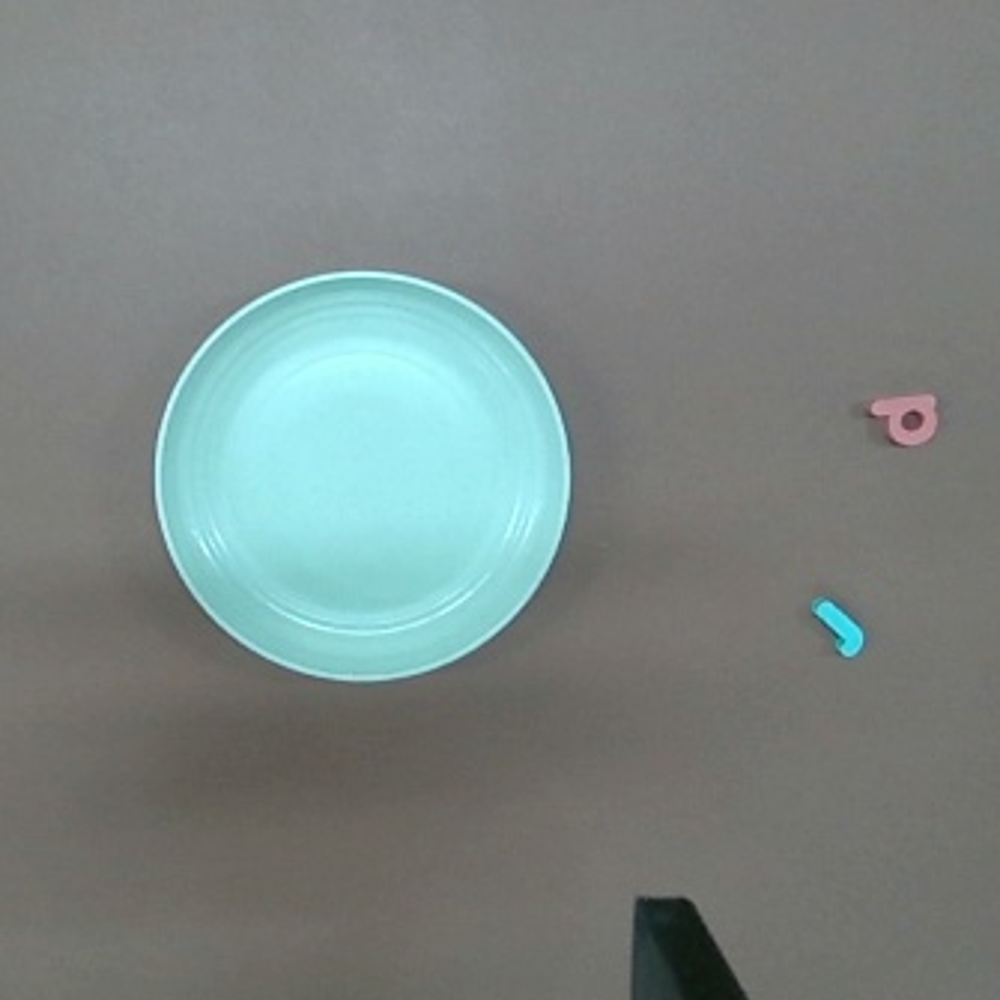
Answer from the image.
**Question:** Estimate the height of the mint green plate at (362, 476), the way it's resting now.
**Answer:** approximately 0.022 m

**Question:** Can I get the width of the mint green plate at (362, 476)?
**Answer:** approximately 0.197 m

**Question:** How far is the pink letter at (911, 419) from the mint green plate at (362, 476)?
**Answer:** approximately 0.276 m

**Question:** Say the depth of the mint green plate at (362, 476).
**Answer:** approximately 0.573 m

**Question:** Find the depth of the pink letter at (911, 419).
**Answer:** approximately 0.576 m

